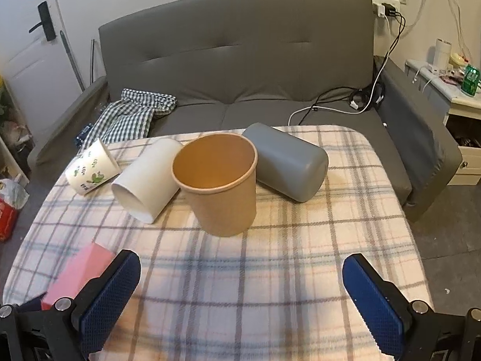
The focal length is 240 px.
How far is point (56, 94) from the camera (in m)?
1.15
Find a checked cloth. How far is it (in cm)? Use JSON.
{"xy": [250, 317], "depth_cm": 20.2}
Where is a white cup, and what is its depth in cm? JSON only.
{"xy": [145, 187], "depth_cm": 26.0}
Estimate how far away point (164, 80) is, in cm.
91.5
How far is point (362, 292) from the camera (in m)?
0.08
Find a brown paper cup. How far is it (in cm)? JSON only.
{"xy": [215, 168], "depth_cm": 28.5}
